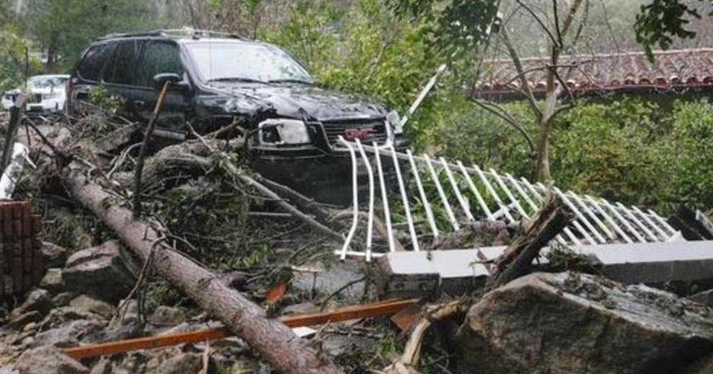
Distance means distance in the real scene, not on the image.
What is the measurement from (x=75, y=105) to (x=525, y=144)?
6.10 metres

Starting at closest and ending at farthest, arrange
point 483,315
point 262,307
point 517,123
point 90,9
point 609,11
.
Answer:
point 483,315
point 262,307
point 517,123
point 609,11
point 90,9

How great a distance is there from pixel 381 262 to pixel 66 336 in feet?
6.82

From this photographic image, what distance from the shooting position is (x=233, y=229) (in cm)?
584

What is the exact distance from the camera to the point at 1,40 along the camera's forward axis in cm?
2029

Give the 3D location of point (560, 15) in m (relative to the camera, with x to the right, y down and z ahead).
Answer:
(3.08, -2.59, 10.81)

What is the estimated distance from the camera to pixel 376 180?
6.63 m

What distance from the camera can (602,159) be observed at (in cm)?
923

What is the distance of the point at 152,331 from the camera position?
464cm

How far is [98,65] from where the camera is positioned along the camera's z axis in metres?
9.36

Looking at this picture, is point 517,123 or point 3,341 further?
point 517,123

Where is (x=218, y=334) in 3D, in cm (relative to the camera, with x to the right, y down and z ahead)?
(-77, 82, 402)

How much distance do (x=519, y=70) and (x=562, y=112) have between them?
900 mm

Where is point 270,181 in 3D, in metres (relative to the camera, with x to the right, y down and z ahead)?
(-0.72, -0.05, 6.03)

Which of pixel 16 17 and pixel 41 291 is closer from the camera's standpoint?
pixel 41 291

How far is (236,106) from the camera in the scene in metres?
6.70

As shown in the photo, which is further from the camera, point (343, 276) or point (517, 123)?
point (517, 123)

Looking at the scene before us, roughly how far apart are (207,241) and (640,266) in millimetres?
3301

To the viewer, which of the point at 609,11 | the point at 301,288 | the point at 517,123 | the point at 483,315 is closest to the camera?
the point at 483,315

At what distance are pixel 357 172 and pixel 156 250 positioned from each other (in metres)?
2.09

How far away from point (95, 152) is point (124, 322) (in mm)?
2770

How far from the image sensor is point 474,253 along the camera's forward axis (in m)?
4.17

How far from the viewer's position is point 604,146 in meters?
9.33
